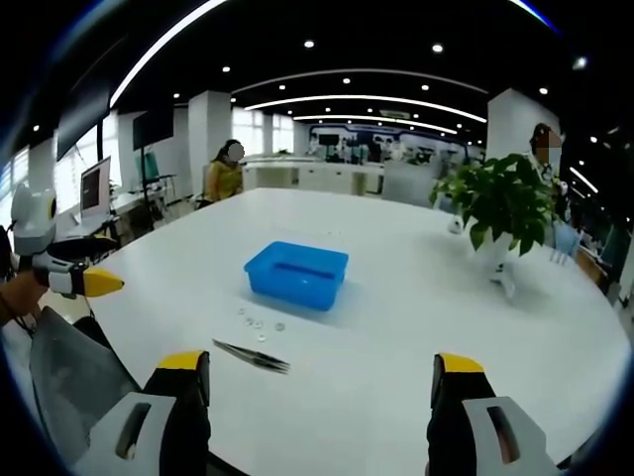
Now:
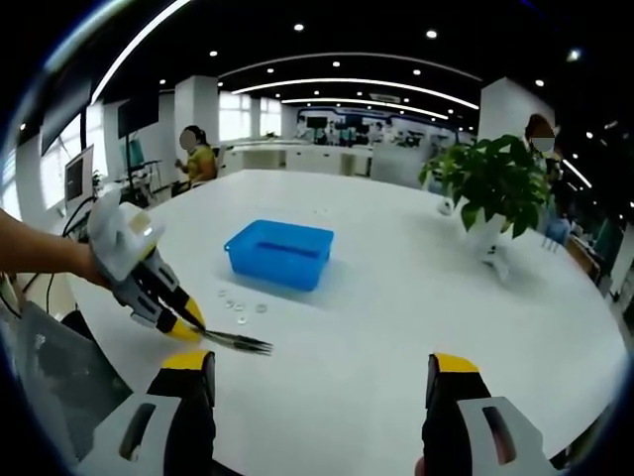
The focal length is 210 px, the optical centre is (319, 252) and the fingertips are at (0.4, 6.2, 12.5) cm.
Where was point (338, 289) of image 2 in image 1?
[352, 309]
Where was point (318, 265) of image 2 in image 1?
[333, 286]
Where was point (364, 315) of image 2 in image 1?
[376, 334]
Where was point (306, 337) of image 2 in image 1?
[322, 355]
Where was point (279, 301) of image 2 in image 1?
[297, 320]
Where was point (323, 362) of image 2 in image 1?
[337, 378]
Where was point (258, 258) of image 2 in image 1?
[276, 278]
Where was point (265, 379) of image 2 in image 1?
[281, 394]
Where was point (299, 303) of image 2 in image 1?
[316, 323]
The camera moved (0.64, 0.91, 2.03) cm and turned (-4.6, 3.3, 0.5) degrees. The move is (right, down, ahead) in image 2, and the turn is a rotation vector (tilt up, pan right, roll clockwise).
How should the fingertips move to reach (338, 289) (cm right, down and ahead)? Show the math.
Match in image 1: (352, 309)
Lens distortion: small
With the camera's turn undone = (352, 309) rotated by (4.6, -3.3, -0.5) degrees = (340, 291)
Parallax in x = 340 - 338 = 2 px, too small to triangulate
Depth by eye ≈ 33.5 cm
Right of the camera = (x - centre x) × depth / focal length = (338 - 319) × 33.5 / 210 = 3.0 cm
Down from the camera = (y - centre y) × depth / focal length = (289 - 252) × 33.5 / 210 = 5.9 cm
From the fingertips = (right, down, depth) - fingertips = (3.0, 5.9, 33.5) - (0.4, 6.2, 12.5) = (2.6, -0.3, 21.0) cm
Is that point where the fingertips would close? no
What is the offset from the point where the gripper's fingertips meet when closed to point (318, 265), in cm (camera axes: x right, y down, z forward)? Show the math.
Match in image 1: (333, 286)
Lens distortion: small
With the camera's turn undone = (333, 286) rotated by (4.6, -3.3, -0.5) degrees = (321, 269)
Parallax in y = 269 - 265 = 4 px, too small to triangulate
Depth by eye ≈ 30.3 cm
Right of the camera = (x - centre x) × depth / focal length = (318 - 319) × 30.3 / 210 = -0.1 cm
Down from the camera = (y - centre y) × depth / focal length = (265 - 252) × 30.3 / 210 = 1.9 cm
From the fingertips = (right, down, depth) - fingertips = (-0.1, 1.9, 30.3) - (0.4, 6.2, 12.5) = (-0.5, -4.3, 17.8) cm
Is that point where the fingertips would close? no
